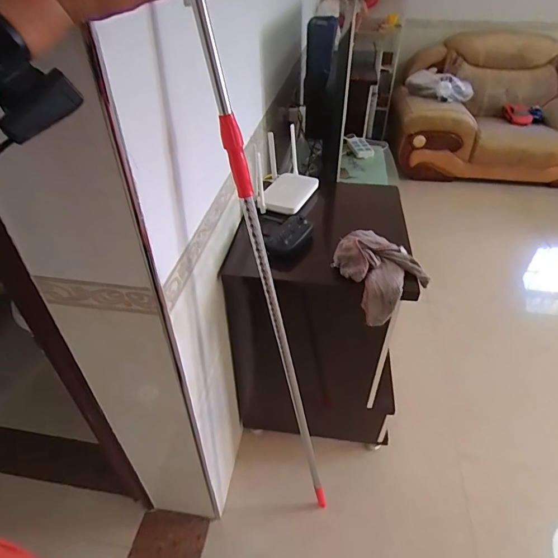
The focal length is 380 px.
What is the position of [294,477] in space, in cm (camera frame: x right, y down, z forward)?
(5.1, 66.0, 127.9)

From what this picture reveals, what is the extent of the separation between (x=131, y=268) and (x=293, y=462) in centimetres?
100.4

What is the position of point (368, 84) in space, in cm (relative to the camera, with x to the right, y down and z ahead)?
(55.2, -119.4, 235.9)

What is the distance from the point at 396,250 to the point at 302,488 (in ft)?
2.84

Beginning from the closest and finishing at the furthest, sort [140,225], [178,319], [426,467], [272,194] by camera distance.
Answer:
[140,225] < [178,319] < [272,194] < [426,467]

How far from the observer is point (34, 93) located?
0.34 meters

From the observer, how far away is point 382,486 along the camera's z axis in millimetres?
1307

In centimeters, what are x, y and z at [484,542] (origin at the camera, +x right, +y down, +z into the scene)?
(64.1, 82.3, 119.8)

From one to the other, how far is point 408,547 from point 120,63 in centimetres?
143.6

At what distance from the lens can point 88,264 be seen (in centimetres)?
57.7

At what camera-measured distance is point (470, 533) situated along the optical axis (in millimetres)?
1214

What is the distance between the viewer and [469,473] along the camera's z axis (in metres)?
1.36

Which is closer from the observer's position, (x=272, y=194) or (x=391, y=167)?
(x=272, y=194)

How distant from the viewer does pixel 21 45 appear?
308 mm

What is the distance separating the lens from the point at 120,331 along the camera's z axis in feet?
2.16

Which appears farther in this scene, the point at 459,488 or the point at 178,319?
the point at 459,488

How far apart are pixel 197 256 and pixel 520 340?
5.263ft

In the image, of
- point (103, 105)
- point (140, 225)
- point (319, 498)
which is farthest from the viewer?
point (319, 498)

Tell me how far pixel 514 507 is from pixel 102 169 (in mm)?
1579

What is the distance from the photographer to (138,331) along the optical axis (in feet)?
2.14

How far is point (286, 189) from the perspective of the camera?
112.8 centimetres

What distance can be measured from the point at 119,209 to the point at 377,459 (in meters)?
1.26

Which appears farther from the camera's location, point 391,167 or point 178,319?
point 391,167
